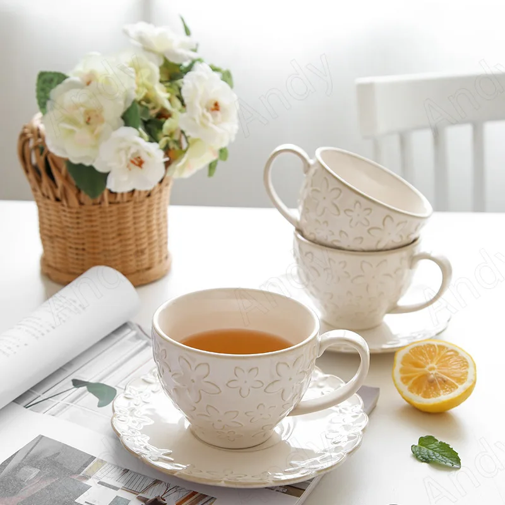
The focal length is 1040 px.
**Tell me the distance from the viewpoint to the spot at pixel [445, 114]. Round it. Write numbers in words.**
Forty-nine inches

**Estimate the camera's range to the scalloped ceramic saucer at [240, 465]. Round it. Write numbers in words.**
Twenty-six inches

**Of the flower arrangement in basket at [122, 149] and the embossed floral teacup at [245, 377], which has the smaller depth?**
The embossed floral teacup

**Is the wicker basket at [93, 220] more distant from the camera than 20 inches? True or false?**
True

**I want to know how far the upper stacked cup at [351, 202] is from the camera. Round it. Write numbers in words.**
Thirty-one inches

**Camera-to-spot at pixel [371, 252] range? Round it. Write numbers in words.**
Thirty-two inches

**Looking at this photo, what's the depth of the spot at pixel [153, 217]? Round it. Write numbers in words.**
Thirty-seven inches

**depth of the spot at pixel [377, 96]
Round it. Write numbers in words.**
Forty-seven inches

